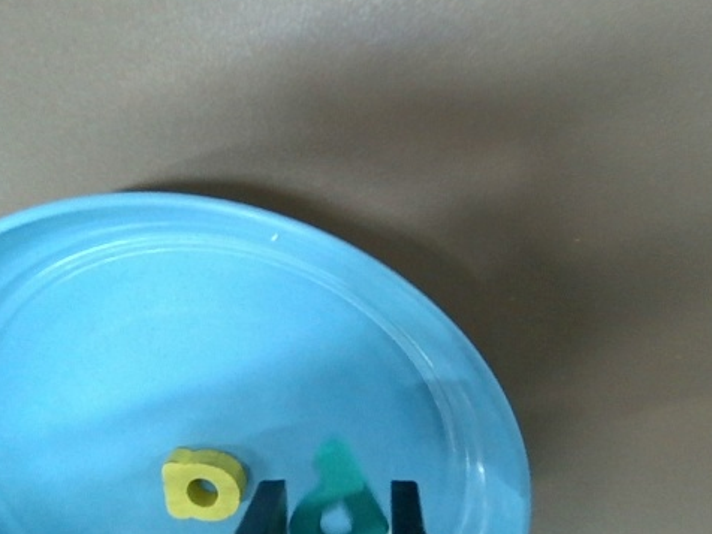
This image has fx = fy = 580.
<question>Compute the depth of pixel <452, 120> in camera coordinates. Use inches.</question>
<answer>approximately 5.9 in</answer>
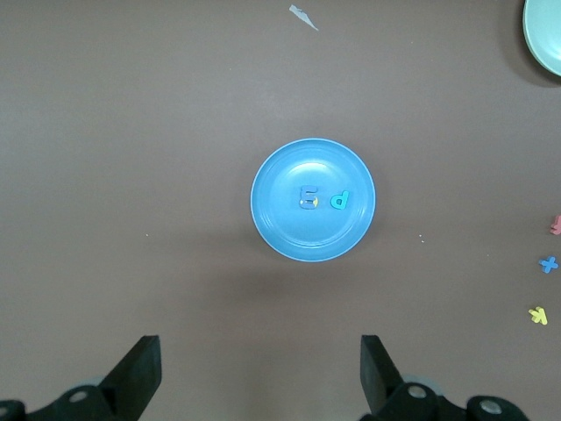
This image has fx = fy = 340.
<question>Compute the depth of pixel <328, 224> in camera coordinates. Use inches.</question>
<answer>approximately 22.1 in</answer>
